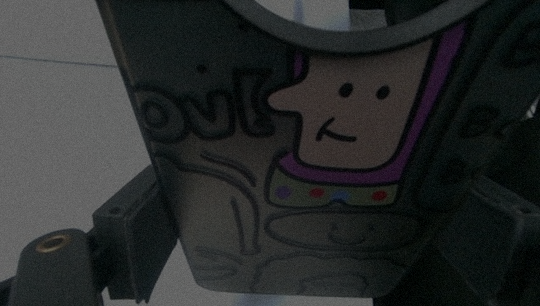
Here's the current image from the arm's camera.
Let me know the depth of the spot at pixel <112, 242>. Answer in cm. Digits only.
6.2

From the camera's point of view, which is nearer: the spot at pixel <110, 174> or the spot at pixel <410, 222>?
spot at pixel <410, 222>

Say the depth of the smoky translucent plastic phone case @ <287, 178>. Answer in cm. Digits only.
6.0

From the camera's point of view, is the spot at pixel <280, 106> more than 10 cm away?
no

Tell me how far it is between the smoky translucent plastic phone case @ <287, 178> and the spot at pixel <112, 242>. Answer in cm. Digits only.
4.2

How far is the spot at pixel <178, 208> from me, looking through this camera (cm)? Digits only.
7.0

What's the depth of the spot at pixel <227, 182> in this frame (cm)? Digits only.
6.2

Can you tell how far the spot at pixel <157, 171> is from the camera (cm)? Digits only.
6.2

